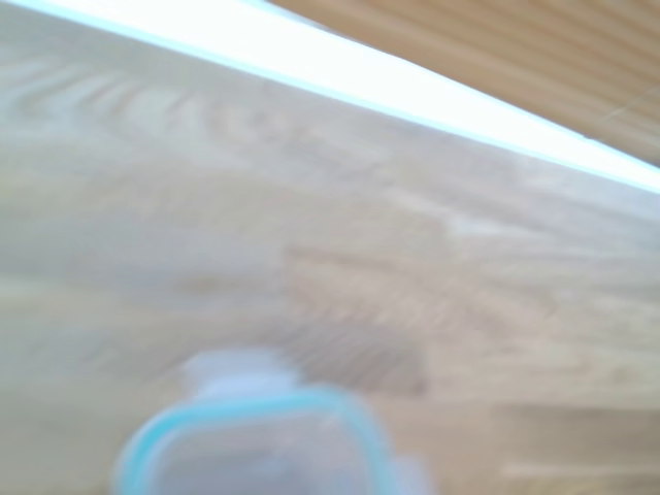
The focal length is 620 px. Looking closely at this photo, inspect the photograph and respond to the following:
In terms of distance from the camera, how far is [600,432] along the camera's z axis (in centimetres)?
49.7

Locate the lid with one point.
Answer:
(258, 440)

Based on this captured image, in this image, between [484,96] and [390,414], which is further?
[484,96]

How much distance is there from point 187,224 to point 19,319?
0.363ft

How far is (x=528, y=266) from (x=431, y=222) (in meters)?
0.105

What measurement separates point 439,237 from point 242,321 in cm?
19.4

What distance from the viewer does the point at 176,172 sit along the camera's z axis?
39.8 centimetres

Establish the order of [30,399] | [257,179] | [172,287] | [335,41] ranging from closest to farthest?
[30,399], [172,287], [257,179], [335,41]

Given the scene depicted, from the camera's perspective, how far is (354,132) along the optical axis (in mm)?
502

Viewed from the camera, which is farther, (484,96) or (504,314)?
(484,96)

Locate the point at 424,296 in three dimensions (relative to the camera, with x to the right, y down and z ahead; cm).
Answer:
(6.4, 3.4, 46.1)

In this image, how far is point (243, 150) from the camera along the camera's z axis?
43.5 centimetres

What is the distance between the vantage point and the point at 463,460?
1.361 ft

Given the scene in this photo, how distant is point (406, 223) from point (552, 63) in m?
0.216

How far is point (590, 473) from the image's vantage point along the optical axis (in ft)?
1.546

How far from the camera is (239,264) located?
391 millimetres

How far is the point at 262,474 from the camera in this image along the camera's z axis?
1.095 ft

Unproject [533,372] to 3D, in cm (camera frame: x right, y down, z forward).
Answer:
(15.3, 9.5, 48.6)
